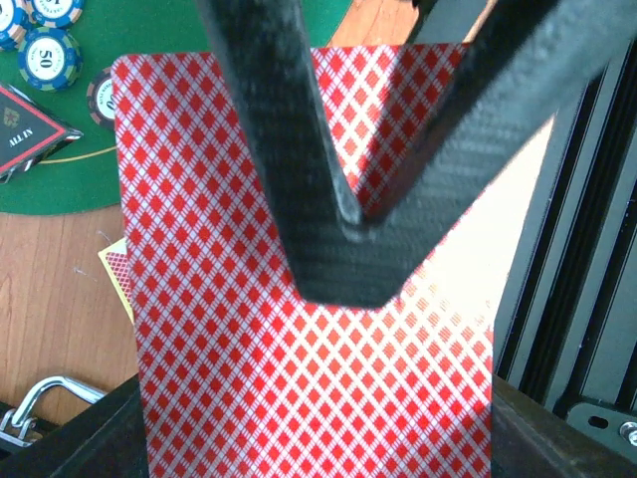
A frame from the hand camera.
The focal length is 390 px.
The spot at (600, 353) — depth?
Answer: around 233 mm
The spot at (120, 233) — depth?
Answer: around 262 mm
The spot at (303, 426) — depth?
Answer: around 69 mm
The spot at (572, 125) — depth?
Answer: around 245 mm
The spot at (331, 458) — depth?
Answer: around 70 mm
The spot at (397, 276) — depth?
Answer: around 61 mm
